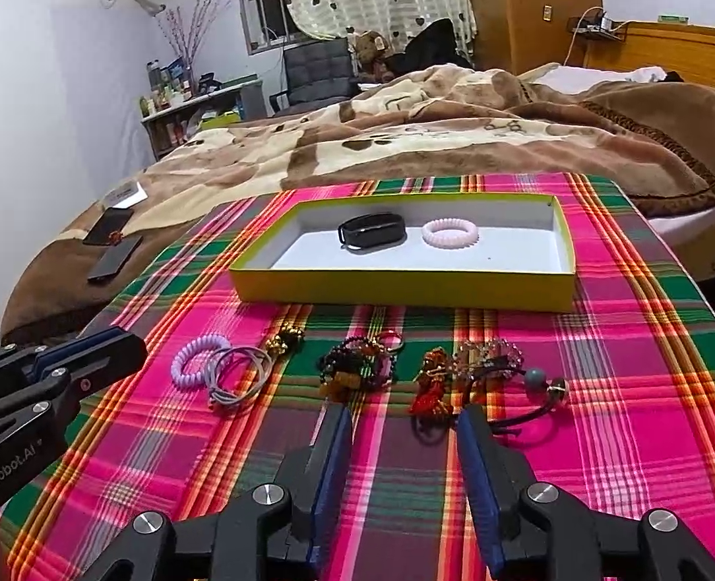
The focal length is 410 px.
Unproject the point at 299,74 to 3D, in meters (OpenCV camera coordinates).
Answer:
(-0.419, -1.437, 2.424)

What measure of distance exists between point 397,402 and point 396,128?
1.023 meters

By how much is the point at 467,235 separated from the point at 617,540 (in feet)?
1.064

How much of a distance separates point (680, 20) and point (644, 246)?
1.535 m

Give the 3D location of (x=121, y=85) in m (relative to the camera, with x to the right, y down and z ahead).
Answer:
(-1.504, -1.282, 1.981)

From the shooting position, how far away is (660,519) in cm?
5.4

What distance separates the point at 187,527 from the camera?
7.0 centimetres

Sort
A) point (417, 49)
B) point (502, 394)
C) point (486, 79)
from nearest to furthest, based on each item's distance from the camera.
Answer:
1. point (502, 394)
2. point (486, 79)
3. point (417, 49)

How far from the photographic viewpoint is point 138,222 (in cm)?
82.9

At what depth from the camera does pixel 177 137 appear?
241.1cm

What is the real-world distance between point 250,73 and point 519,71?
5.848 ft

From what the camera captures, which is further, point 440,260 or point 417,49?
point 417,49

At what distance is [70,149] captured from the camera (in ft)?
5.209

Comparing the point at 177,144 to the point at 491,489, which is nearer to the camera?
the point at 491,489

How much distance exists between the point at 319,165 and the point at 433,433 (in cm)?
80.4

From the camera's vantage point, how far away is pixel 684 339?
211 millimetres

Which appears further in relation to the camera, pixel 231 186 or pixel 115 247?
pixel 231 186

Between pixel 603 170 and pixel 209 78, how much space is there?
8.461 ft

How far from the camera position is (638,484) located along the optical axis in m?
0.146

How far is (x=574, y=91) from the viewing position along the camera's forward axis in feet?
4.039

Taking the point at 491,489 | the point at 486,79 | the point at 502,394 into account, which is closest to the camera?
the point at 491,489

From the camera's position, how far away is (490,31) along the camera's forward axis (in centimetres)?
192.6

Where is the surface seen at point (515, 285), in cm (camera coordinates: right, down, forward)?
(10.8, -0.4, 26.3)
